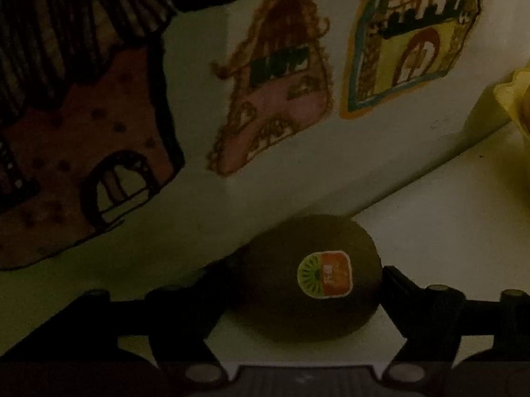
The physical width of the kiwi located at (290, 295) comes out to 59 mm.
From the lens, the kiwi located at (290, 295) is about 124 mm away.
